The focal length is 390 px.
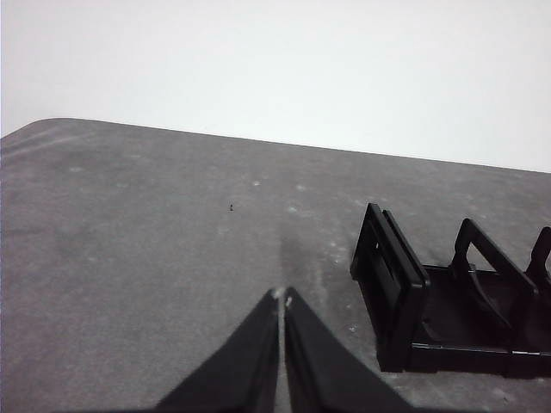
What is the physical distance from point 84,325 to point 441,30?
66.9 cm

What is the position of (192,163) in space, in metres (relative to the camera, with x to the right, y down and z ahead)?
(-0.136, -0.066, 0.593)

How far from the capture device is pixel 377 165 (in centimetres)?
69.3

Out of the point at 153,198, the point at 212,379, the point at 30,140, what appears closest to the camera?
the point at 212,379

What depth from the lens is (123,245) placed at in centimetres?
38.3

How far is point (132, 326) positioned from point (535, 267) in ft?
1.205

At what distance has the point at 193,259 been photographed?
0.376 meters

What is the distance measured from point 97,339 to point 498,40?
730 millimetres

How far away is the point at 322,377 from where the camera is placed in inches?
2.94

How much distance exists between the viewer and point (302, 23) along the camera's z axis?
64.9 centimetres

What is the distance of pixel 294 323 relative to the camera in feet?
0.318

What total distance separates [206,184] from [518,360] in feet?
1.301

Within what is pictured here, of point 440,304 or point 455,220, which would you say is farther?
point 455,220

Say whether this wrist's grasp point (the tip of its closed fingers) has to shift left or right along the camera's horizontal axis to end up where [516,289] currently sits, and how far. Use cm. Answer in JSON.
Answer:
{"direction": "right", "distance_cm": 16.9}

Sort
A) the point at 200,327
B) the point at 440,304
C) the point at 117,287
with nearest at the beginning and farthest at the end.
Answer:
the point at 200,327 < the point at 117,287 < the point at 440,304

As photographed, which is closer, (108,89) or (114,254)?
(114,254)

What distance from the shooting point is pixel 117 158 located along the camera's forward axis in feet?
1.885

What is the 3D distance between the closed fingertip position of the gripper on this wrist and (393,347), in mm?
186

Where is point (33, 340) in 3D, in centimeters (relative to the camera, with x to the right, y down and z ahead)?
(-17.2, 9.2, 27.1)

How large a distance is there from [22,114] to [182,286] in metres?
0.587

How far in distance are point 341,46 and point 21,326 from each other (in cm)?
59.9

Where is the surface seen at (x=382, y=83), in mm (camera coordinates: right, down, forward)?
(178, -218, 694)

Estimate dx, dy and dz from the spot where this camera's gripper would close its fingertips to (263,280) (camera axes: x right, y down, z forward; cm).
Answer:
(-1.8, 3.8, 23.8)

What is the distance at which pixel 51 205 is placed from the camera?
17.06 inches

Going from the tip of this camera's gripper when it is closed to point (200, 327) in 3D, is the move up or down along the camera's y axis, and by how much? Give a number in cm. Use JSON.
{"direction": "down", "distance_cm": 6.3}

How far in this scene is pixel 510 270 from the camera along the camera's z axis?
29.1cm

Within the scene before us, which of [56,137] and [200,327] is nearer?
[200,327]
